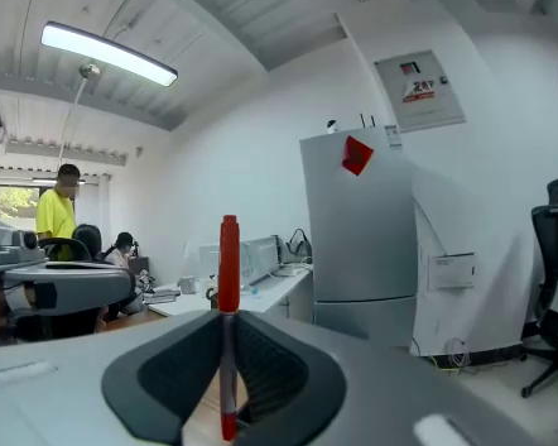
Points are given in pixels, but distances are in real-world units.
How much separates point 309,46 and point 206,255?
7.086 ft

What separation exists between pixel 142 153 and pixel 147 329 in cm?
388.1

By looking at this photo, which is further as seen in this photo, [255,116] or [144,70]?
[255,116]

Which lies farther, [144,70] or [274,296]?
[144,70]

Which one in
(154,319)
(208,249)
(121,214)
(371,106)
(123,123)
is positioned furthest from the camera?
(121,214)

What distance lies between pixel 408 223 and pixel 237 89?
6.925 feet

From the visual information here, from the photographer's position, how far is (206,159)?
2093 mm

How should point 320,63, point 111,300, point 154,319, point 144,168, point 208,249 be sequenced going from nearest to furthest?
point 111,300 → point 154,319 → point 208,249 → point 320,63 → point 144,168

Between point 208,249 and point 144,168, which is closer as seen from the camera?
point 208,249

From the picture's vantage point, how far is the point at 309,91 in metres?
1.563

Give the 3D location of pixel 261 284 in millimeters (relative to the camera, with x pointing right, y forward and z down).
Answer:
(-87, 1042, 345)

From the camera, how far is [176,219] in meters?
2.363

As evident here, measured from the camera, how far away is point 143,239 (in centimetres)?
278.1

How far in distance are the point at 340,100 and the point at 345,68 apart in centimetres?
32.8

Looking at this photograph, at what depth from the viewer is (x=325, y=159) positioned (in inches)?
36.81

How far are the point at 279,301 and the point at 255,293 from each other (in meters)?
0.119

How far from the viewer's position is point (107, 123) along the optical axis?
1.899 m

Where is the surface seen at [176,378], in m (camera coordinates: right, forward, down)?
(-0.041, 0.062, 0.070)

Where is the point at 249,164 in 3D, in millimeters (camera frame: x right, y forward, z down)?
(-286, 1856, -588)

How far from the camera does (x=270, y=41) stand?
1.485 metres

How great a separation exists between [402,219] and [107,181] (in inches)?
223.01

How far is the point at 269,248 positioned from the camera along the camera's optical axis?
1191 mm

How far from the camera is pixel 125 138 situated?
2427 mm
